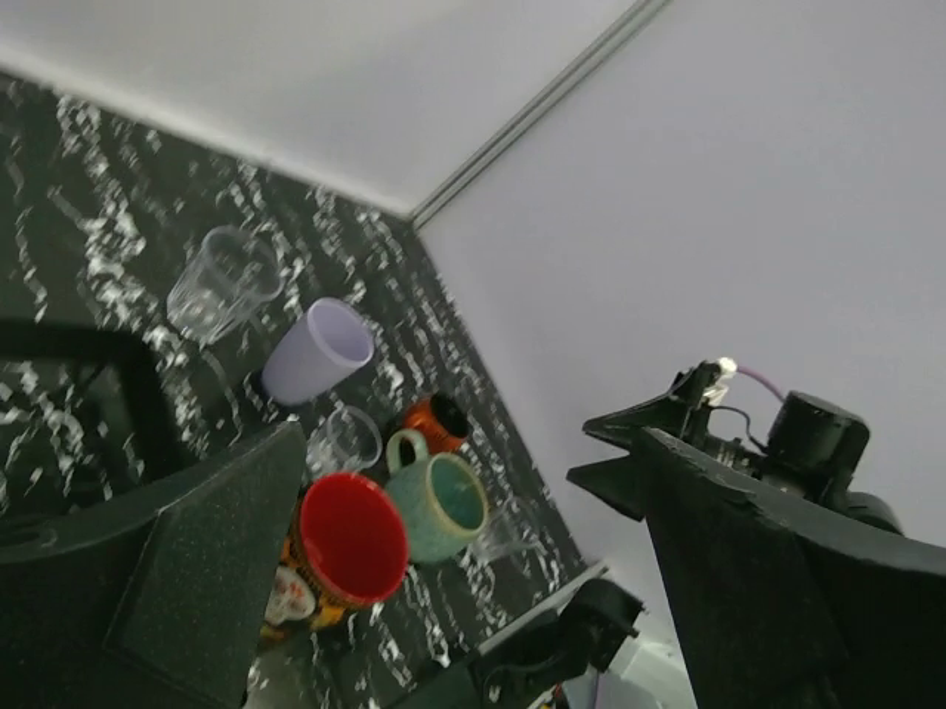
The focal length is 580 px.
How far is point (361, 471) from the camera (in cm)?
64.4
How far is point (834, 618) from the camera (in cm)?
6.8
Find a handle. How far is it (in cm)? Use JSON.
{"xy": [405, 435], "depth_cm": 63.6}
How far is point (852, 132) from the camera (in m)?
0.774
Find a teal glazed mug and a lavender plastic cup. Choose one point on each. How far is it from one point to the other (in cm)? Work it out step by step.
Teal glazed mug: pixel (445, 520), depth ~ 57.2 cm
Lavender plastic cup: pixel (317, 353), depth ~ 55.1 cm
Offset in the image plane ~ 20.6 cm
Depth offset = 57.2 - 55.1 = 2.1 cm
Total distance = sqrt(offset in the image plane**2 + depth offset**2) = sqrt(20.6**2 + 2.1**2) = 20.7 cm
